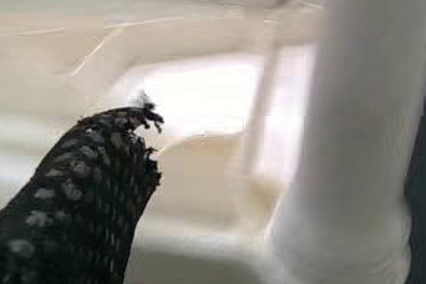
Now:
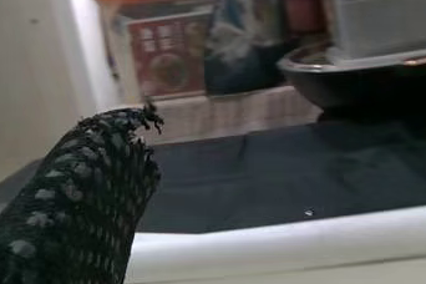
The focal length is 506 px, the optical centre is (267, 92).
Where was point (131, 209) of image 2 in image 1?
on the gripper
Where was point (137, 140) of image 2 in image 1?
on the gripper
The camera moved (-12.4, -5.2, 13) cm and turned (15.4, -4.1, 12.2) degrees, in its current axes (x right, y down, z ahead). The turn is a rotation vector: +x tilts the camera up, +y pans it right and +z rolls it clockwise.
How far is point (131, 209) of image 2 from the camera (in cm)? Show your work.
Match in image 1: it moves with the camera, so can't triangulate
Depth by eye ≈ 8.7 cm
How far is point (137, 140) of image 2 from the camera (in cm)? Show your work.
Match in image 1: it moves with the camera, so can't triangulate
Depth by eye ≈ 9.3 cm
